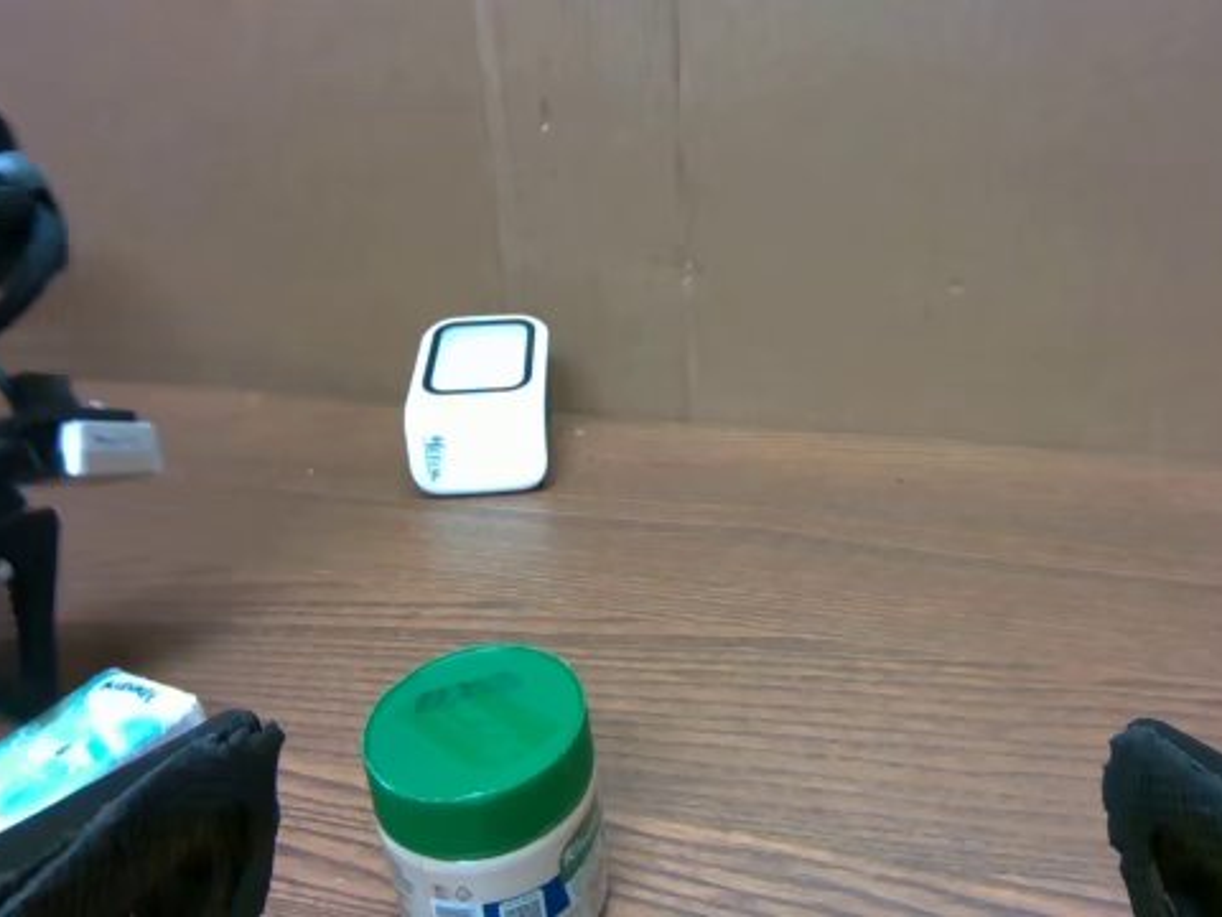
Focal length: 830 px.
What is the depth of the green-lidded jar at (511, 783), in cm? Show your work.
Actual size ≈ 6.1 cm
Edges: (373, 798), (594, 775)
Apparent size = √((594 − 373)² + (798 − 775)²) = 222 px
Depth = focal length × actual size / apparent size = 830 × 6.1 / 222 = 22.8 cm
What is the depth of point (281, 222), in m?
0.677
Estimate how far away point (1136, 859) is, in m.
0.089
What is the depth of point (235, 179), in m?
0.672
